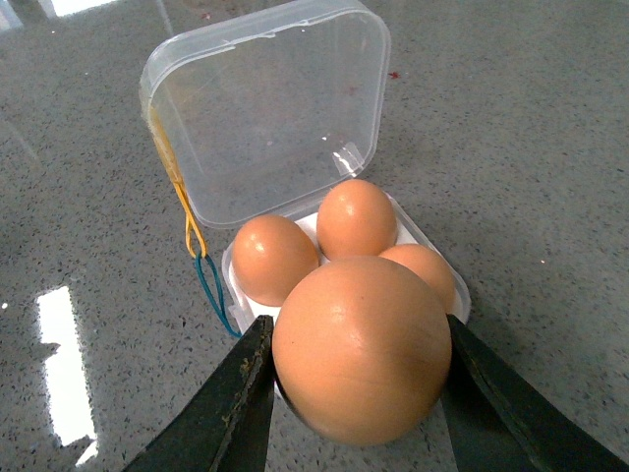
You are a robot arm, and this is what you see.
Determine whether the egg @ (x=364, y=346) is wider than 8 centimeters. no
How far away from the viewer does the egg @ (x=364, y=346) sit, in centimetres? 7.6
